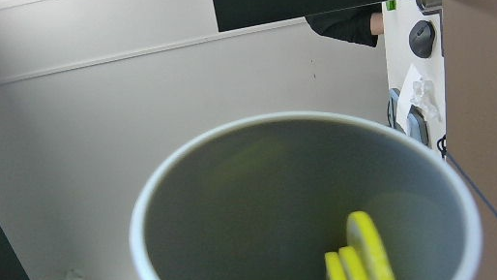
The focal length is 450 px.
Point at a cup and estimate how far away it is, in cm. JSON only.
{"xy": [239, 215], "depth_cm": 14.1}
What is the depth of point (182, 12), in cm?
256.3
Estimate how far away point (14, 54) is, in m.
2.623
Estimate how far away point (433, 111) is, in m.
1.103
